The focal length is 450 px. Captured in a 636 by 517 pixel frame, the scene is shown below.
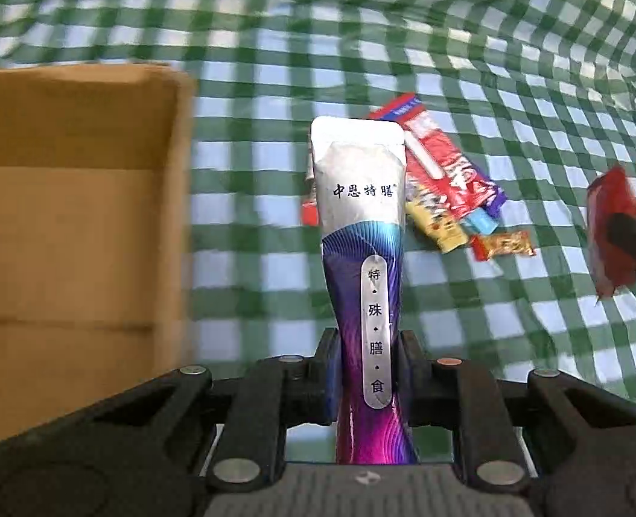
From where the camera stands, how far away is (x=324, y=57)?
469mm

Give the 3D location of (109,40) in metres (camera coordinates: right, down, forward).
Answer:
(-0.244, -0.239, 0.427)

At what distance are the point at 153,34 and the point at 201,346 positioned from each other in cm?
35.5

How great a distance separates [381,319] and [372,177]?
54 millimetres

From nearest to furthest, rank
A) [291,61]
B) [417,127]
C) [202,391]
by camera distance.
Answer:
[202,391]
[417,127]
[291,61]

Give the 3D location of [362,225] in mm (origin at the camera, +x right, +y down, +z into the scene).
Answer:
(16, -12, 159)

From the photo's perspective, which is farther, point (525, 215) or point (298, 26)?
point (298, 26)

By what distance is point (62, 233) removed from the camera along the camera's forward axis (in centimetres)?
29.5

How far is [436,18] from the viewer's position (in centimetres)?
50.5

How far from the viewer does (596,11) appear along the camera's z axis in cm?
51.5

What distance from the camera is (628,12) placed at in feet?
1.697

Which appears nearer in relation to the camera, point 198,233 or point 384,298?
point 384,298

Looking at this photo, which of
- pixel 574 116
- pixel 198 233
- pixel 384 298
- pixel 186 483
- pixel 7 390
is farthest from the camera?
pixel 574 116

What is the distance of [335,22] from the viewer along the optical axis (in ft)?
1.582

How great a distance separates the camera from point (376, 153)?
167 millimetres

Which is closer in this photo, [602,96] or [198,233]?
[198,233]

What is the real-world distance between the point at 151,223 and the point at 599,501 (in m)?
0.317

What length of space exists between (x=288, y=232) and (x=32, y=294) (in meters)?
0.208

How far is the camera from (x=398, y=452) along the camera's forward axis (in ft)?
0.420

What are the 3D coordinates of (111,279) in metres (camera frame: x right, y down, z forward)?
(-0.144, 0.016, 0.289)

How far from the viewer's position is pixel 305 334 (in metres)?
0.327

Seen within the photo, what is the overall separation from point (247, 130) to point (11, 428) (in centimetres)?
32.0

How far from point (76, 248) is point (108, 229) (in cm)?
2.8
